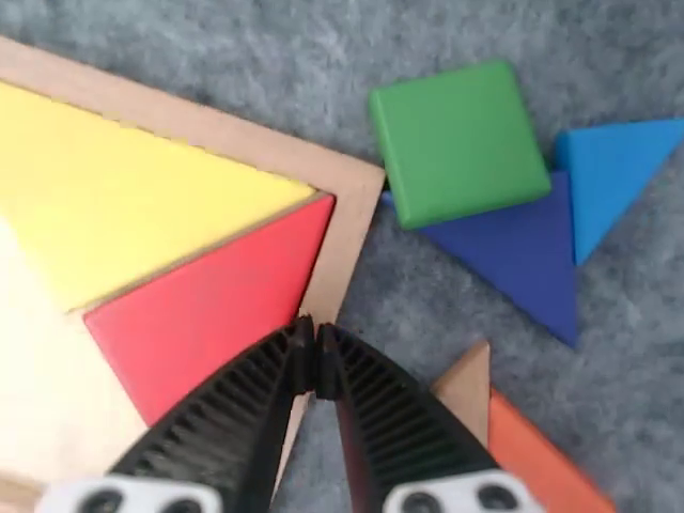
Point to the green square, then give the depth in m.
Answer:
[460, 142], 0.116 m

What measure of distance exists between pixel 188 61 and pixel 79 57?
27mm

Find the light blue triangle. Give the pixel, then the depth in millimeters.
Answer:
(615, 176), 124 millimeters

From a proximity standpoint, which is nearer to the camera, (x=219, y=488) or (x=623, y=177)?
(x=219, y=488)

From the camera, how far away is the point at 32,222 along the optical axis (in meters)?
0.117

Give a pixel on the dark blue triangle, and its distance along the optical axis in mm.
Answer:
(518, 258), 125 mm

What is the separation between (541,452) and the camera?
133 mm

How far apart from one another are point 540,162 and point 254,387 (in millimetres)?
82

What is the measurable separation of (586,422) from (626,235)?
54mm

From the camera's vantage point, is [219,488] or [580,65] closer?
[219,488]

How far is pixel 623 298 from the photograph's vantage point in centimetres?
13.5

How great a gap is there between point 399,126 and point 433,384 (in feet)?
0.233

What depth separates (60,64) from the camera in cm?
11.5

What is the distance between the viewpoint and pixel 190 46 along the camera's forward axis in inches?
4.85

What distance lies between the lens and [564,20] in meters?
0.126

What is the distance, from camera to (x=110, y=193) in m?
0.118

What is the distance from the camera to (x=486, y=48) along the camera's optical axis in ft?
0.414

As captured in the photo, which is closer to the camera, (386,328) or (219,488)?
(219,488)

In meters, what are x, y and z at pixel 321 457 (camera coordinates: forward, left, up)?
(0.138, 0.005, -0.059)

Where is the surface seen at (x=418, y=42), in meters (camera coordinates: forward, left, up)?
(0.125, -0.021, 0.054)
